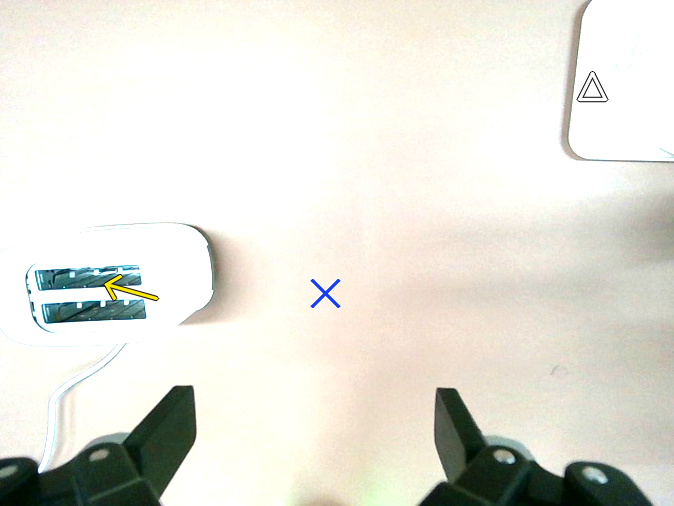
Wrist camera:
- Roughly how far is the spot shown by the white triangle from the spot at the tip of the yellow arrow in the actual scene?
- 71.4 centimeters
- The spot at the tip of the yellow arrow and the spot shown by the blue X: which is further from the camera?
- the spot shown by the blue X
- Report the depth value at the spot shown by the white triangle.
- 57.5 centimeters
